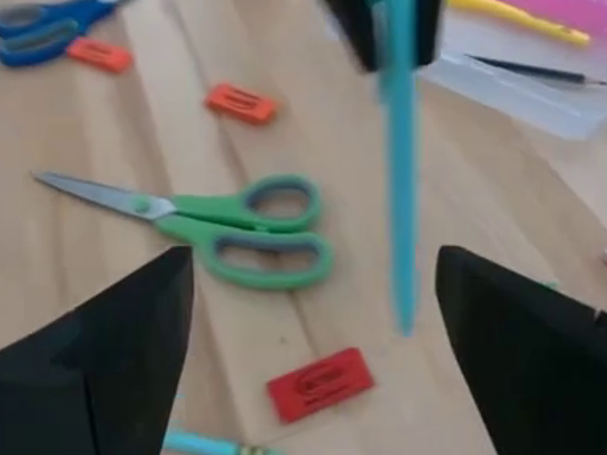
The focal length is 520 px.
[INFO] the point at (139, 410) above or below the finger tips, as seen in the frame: Below.
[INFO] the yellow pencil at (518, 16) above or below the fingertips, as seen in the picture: Above.
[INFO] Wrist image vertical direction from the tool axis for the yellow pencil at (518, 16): Up.
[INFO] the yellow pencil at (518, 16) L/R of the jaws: Right.
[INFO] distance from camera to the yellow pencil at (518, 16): 41 centimeters.
